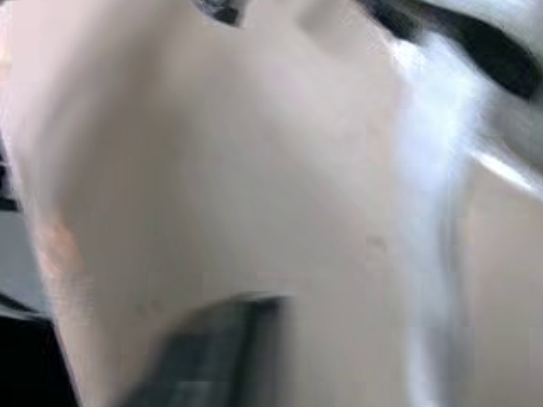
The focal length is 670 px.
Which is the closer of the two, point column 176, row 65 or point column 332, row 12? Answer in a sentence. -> It looks like point column 332, row 12 is nearer.
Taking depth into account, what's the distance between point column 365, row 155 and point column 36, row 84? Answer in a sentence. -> It's about 10.5 in.
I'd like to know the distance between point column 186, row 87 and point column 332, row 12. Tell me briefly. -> ~3.0 in
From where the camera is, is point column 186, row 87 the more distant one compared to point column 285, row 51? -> yes
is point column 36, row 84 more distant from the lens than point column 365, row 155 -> yes
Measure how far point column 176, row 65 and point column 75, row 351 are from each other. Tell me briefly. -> Roughly 4.8 in.
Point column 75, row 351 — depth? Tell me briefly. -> Looks like 10.4 in.
